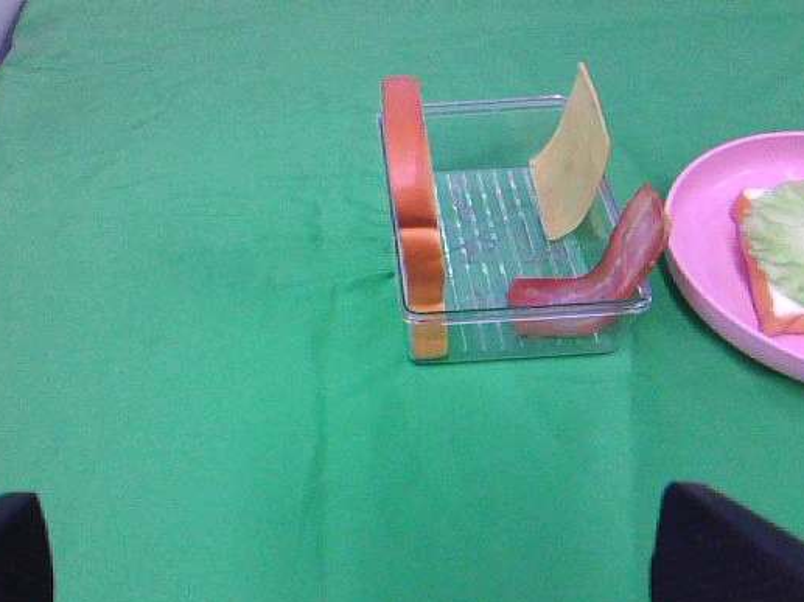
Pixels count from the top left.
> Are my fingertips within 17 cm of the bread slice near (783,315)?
no
